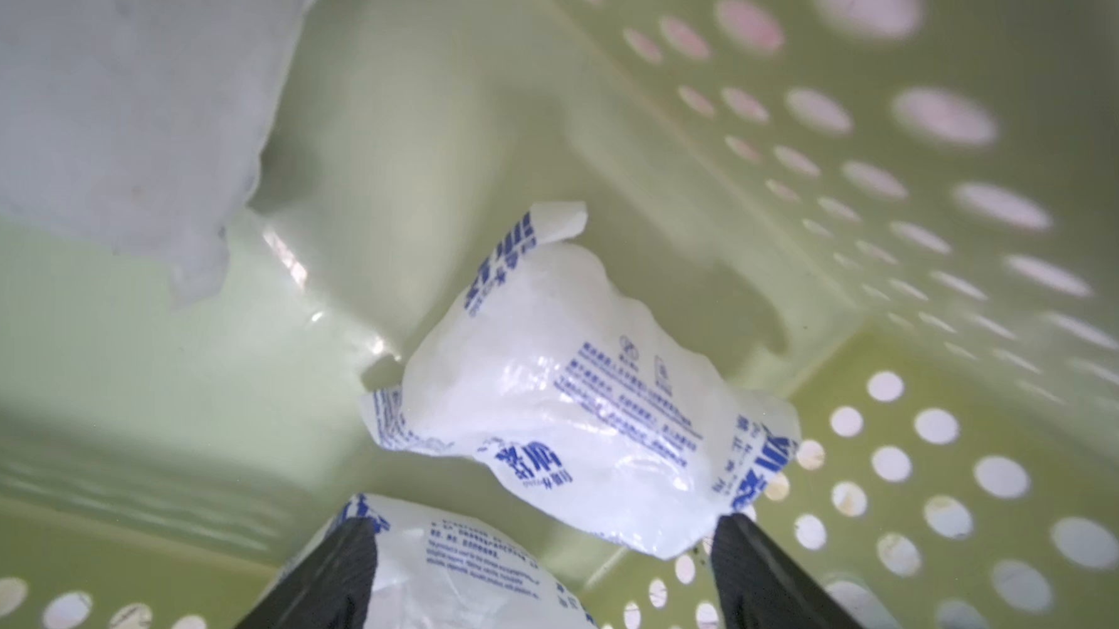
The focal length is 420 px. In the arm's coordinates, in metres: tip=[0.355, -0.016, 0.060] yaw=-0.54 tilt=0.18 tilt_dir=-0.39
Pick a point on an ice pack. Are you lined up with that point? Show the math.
Ice pack: pixel (569, 416)
Going straight down, the gripper lands at: (533, 475)
Offset right in the image ~ 0.007 m
Offset up in the image ~ 0.023 m
Image right, in the arm's axes = (cos(yaw), sin(yaw)) = (cos(-0.54), sin(-0.54)) = (0.858, -0.514)
Image up, in the arm's axes = (-sin(yaw), cos(yaw)) = (0.514, 0.858)
Move = offset right * image right + offset up * image up = 0.007 * (0.858, -0.514) + 0.023 * (0.514, 0.858) = (0.018, 0.016) m
Goal = tip + move = (0.355, -0.016) + (0.018, 0.016) = (0.373, 0.000) m
Distance to move = sqrt(0.018**2 + 0.016**2) = 0.024 m
Lined up (within 0.02 m)? 0.024 >= 0.02, so no
